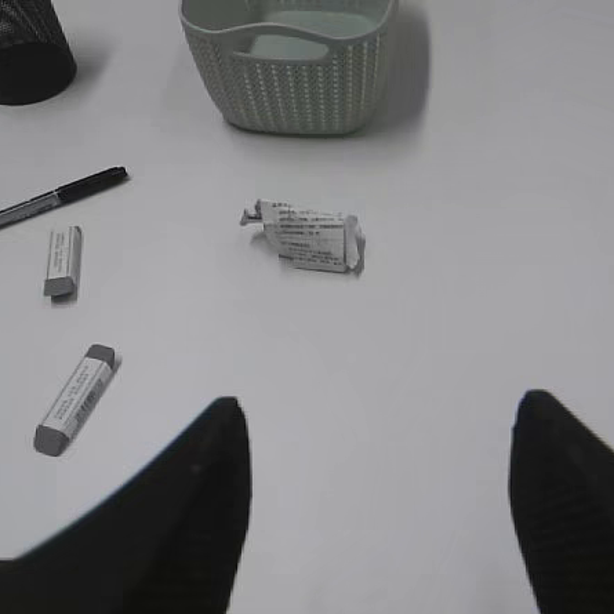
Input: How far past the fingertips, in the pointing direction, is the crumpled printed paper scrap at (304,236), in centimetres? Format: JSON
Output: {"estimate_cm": 31}
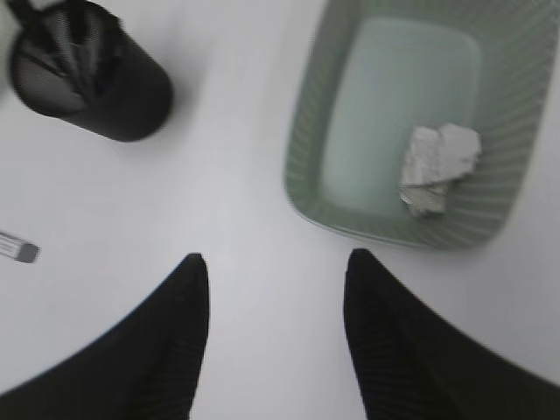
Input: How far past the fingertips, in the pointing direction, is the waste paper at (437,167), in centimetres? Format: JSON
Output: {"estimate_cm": 19}
